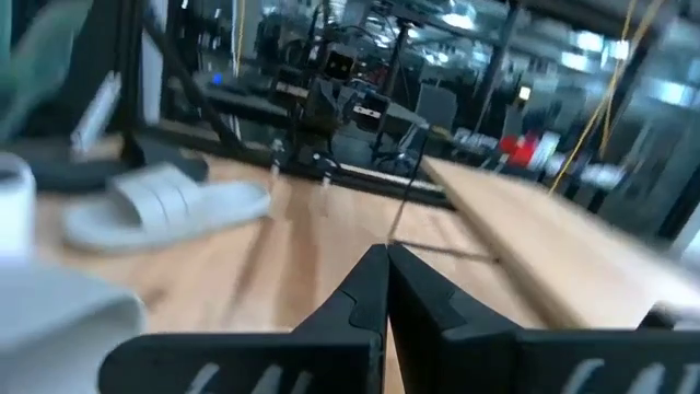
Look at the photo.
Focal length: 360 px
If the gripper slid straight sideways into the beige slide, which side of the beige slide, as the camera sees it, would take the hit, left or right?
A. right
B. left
A.
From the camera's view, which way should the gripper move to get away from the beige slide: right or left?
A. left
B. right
B.
